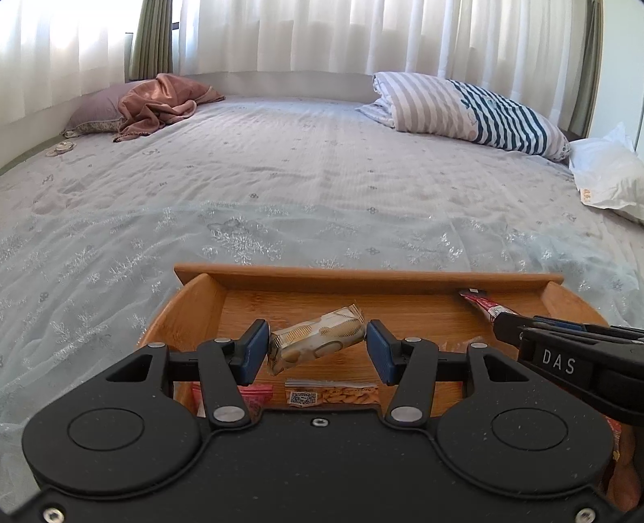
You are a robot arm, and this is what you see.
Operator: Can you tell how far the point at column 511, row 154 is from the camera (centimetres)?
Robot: About 83.9 centimeters.
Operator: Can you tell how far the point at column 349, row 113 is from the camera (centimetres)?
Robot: About 103.1 centimeters.
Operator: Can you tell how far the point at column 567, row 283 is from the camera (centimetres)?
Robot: About 25.5 centimeters.
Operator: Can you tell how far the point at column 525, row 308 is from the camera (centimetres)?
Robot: About 23.4 centimeters.
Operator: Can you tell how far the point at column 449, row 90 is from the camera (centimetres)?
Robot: About 91.8 centimeters.
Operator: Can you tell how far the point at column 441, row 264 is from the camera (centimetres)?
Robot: About 28.8 centimeters.
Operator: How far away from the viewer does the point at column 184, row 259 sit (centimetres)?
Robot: About 24.9 centimeters.
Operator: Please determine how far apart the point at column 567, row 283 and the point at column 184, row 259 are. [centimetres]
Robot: About 39.7 centimeters.
